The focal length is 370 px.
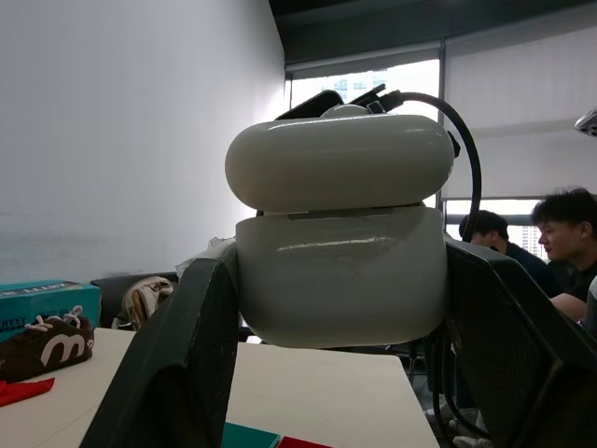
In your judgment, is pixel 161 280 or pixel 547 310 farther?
pixel 161 280

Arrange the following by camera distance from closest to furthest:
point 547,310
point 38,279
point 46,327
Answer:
1. point 547,310
2. point 46,327
3. point 38,279

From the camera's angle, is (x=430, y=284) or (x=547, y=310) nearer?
(x=547, y=310)

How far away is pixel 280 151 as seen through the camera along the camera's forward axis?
3.15 inches

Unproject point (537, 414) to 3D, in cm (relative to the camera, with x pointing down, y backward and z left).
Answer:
(3.2, -6.2, -4.2)

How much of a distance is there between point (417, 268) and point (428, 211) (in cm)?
1.5

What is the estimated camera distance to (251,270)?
0.09 m

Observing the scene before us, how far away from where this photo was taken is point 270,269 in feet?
0.28

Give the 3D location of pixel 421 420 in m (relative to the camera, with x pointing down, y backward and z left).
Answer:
(0.237, -0.452, -0.158)

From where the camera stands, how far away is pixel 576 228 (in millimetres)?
1137

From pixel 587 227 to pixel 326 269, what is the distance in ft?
4.54

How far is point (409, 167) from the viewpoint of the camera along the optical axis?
3.14 inches

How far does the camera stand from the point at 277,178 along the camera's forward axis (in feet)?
0.27

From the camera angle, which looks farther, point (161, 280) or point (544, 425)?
point (161, 280)

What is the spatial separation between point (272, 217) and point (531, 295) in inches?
2.22

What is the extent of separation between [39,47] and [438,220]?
1183mm

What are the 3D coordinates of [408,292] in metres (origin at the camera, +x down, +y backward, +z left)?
(0.014, -0.081, -0.025)

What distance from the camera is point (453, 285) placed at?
0.287 ft

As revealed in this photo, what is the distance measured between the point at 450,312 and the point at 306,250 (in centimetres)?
3.8

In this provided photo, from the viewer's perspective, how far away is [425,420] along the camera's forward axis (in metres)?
0.45

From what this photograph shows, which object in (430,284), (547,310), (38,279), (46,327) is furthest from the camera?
(38,279)

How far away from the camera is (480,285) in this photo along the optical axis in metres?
0.07
